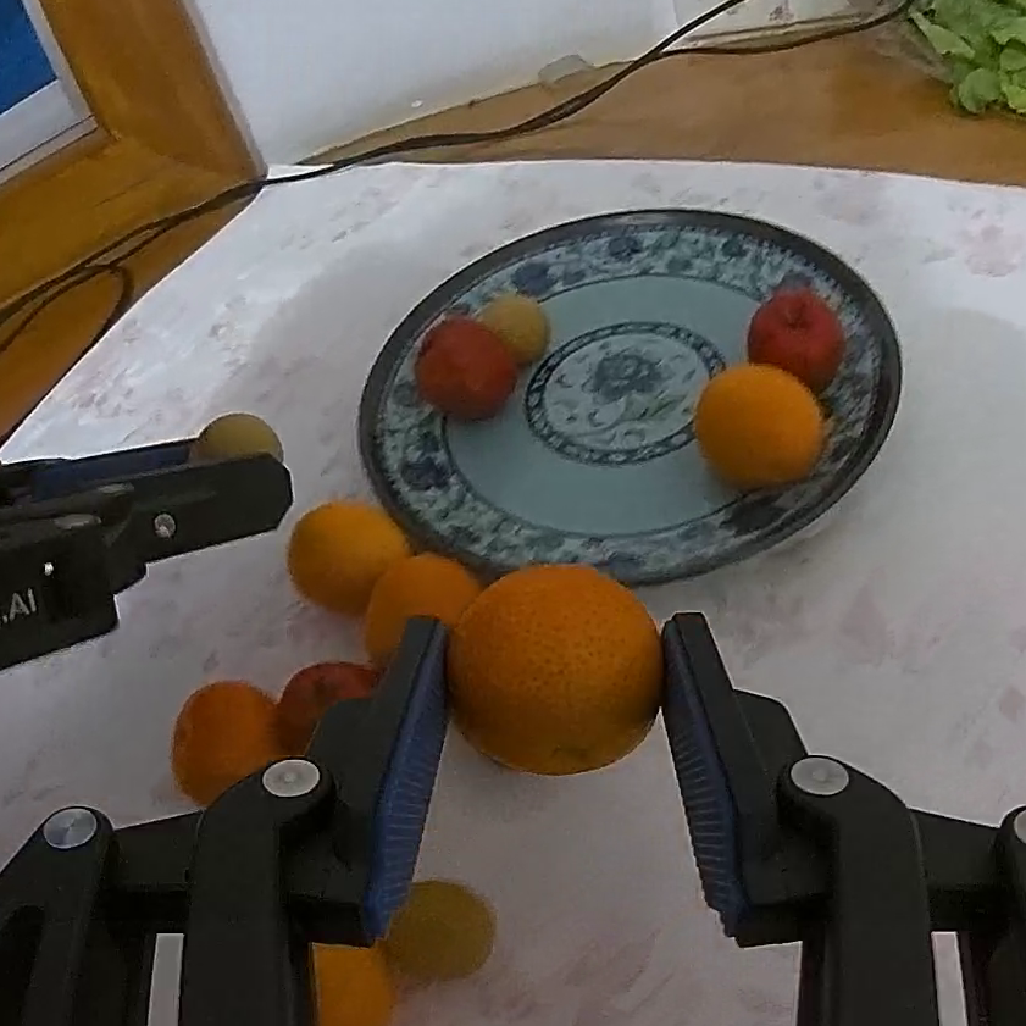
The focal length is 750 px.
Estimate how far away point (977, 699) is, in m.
0.15
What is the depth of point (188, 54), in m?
0.42
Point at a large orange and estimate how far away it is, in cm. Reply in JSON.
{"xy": [345, 545], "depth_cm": 19.7}
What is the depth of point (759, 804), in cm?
7.5
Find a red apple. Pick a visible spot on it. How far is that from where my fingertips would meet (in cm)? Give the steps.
Where the fingertips would meet: at (565, 651), depth ≈ 12.9 cm
Red apple: at (792, 331), depth ≈ 21.0 cm
Forward = object depth - fingertip depth = 21.0 - 12.9 = 8.1 cm
Right of the fingertips ≈ 6.7 cm
Down from the fingertips ≈ -6.9 cm
Straight-line distance = √(forward² + right² + down²) = √(8.1² + 6.7² + (-6.9)²) = 12.6 cm
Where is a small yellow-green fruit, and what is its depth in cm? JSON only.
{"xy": [447, 931], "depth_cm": 12.9}
